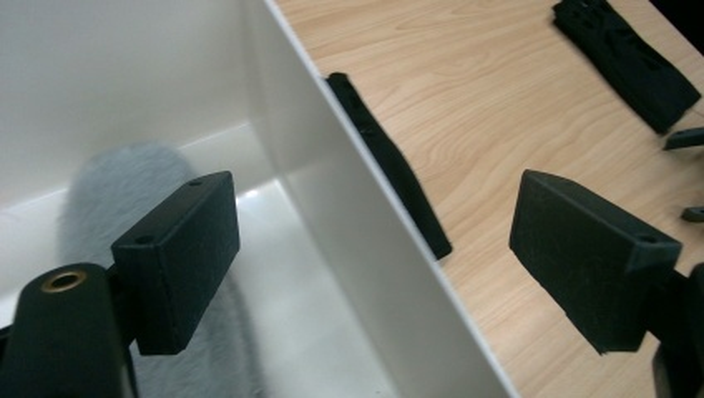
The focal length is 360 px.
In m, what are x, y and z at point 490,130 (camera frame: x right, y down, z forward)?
(0.136, -0.066, 0.347)

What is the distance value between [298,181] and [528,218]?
174mm

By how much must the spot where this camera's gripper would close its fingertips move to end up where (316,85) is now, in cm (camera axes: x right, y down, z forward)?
(-2.6, -5.6, 4.5)

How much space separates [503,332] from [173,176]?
0.255 meters

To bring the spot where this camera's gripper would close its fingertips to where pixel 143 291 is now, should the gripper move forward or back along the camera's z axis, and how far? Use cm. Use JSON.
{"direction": "back", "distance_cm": 4.5}

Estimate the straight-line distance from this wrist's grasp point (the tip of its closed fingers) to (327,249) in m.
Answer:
0.140

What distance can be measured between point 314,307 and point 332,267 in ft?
0.098

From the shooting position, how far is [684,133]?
368 millimetres

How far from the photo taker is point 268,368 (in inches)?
8.93

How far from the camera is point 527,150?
0.348 metres

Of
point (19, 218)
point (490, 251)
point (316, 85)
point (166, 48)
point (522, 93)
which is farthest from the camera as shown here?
point (522, 93)

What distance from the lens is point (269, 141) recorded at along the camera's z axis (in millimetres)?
266

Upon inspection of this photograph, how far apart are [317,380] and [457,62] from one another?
324 mm

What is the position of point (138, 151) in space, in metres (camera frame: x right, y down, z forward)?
(-0.116, -0.025, 0.195)

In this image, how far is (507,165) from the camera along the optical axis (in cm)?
33.5

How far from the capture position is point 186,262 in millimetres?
75

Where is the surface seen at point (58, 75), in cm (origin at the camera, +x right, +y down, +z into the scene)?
(-14.8, -6.2, 18.1)

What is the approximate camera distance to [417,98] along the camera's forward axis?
34.2 centimetres

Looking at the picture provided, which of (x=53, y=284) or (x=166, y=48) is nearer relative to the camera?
(x=53, y=284)

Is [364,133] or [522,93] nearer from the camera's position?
[364,133]

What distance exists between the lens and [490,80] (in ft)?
1.227

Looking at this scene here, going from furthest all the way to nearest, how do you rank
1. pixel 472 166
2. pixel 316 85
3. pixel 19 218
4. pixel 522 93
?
pixel 522 93, pixel 472 166, pixel 19 218, pixel 316 85

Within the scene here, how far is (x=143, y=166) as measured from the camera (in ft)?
0.632

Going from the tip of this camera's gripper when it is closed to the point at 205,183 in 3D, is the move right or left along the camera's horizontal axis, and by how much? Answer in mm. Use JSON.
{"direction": "left", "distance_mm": 48}

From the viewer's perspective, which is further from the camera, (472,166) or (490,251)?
(472,166)

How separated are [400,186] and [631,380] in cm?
23.7

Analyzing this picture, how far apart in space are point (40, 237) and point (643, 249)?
298mm
